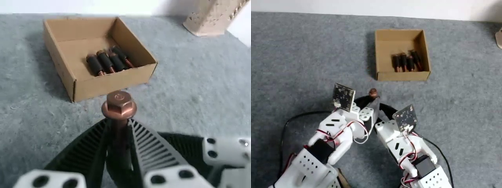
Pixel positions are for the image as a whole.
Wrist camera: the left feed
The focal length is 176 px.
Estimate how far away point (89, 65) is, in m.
0.329
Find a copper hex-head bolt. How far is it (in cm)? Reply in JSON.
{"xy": [118, 105], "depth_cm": 10.0}
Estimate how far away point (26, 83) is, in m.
0.271
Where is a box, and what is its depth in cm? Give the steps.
Location: (114, 84)
Edges: (54, 63), (137, 38)
Size in pixels = sqrt((137 - 54)^2 + (63 - 38)^2) = 87 px
Actual size: about 15.6 cm
Depth = focal length * actual size / size in pixels = 176 * 15.6 / 87 = 31.6 cm
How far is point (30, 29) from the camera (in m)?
0.357
